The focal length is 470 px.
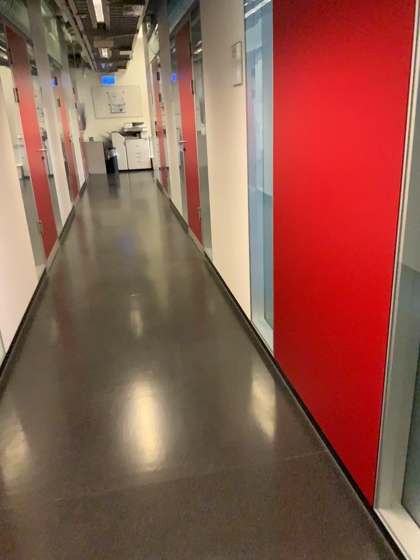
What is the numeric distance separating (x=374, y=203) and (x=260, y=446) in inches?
46.7

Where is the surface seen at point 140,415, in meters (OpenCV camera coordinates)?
(-0.33, 0.69, 2.25)

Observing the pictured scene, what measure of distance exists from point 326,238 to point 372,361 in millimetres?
485

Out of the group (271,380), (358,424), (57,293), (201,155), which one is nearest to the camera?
(358,424)

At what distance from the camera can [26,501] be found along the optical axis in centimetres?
179

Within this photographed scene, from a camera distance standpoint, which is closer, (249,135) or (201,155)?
(249,135)

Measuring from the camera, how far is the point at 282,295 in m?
2.30

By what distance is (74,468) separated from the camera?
6.37 feet

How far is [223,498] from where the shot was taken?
175cm

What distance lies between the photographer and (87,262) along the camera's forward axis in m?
4.63

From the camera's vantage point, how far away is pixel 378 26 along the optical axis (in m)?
1.23

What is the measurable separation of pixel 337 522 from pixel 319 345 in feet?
2.10

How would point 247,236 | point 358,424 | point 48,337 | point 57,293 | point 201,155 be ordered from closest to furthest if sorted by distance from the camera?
point 358,424 → point 247,236 → point 48,337 → point 57,293 → point 201,155

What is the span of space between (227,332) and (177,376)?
581mm

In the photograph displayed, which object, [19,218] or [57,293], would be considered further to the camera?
[57,293]

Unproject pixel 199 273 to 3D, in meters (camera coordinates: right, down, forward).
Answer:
(-0.09, 0.00, 4.20)

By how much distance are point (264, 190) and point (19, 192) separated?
193 cm

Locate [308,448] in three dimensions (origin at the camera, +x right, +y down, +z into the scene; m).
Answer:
(0.42, 0.74, 1.98)

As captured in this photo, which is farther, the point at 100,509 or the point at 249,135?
the point at 249,135

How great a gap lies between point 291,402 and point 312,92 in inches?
56.1

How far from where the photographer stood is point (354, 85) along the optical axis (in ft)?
4.52

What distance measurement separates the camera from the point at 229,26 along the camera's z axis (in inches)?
108

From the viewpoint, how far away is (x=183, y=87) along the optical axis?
448 centimetres
